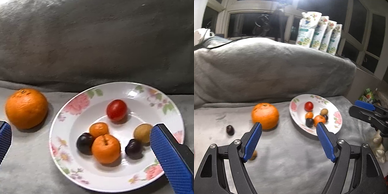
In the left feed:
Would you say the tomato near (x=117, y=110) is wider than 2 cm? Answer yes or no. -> yes
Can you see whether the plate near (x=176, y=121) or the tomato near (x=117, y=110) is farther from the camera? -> The tomato is farther.
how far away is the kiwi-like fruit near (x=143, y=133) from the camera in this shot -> I'd say 214 mm.
